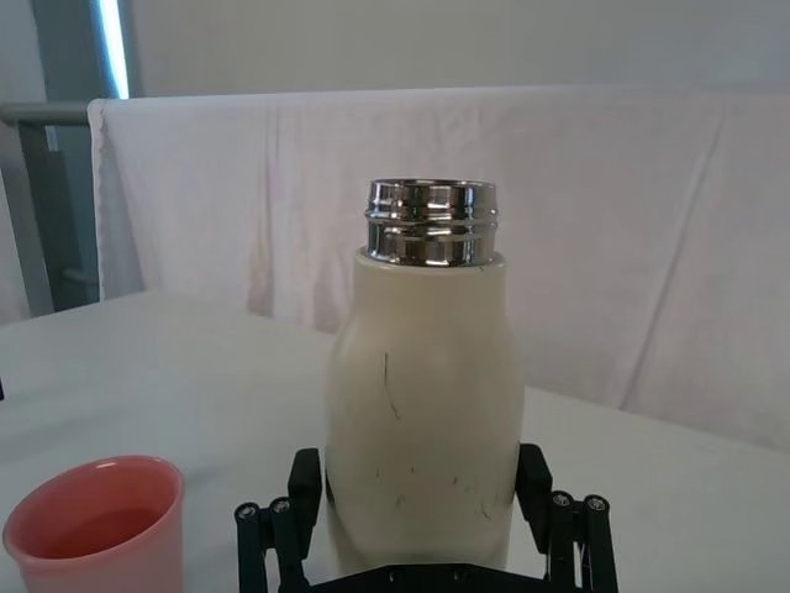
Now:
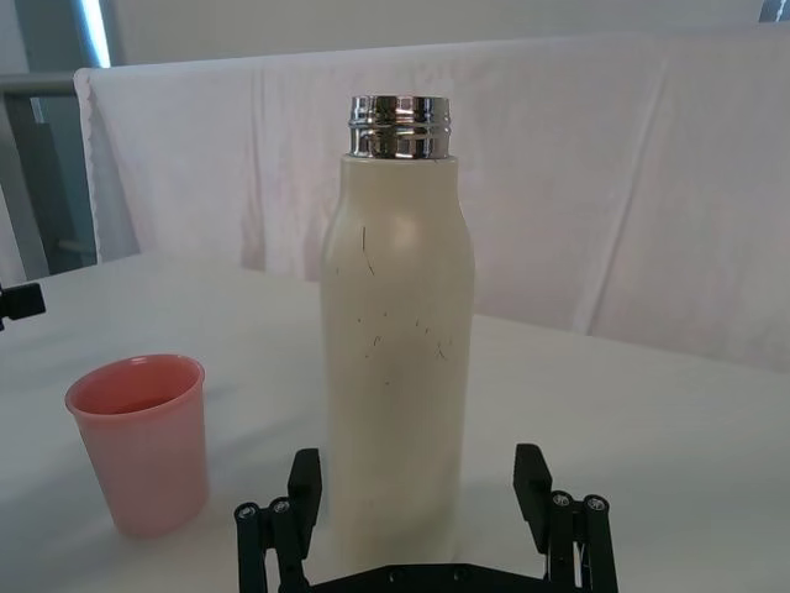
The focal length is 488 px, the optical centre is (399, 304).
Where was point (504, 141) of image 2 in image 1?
[534, 193]
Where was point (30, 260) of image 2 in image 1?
[34, 290]
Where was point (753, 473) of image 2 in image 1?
out of view
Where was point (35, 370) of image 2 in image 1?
[7, 435]
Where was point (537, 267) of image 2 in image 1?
[567, 329]
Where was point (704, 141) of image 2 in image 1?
[760, 203]
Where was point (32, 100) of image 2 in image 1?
[46, 128]
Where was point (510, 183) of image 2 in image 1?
[539, 238]
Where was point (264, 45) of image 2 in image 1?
[283, 80]
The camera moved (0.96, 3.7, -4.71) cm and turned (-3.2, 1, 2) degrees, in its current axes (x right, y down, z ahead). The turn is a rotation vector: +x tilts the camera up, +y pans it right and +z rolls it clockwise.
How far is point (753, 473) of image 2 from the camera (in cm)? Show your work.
In image 1: out of view, so can't triangulate
Estimated depth: about 31.8 cm
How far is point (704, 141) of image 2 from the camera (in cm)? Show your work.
In image 1: (760, 203)
Lens distortion: small
Corrected for the turn = (760, 203) rotated by (3.2, -1, -2) degrees = (748, 163)
Disparity in x = 748 - 704 = 44 px
Pixels from centre = 748 - 399 = 349 px
Depth = (focal length * move right - pixels from centre * move ahead) / disparity = (488 * 0.96 - 349 * (-4.71)) / 44 = (468.48 - (-1643.79)) / 44 = 2112.27 / 44 = 48.0 cm
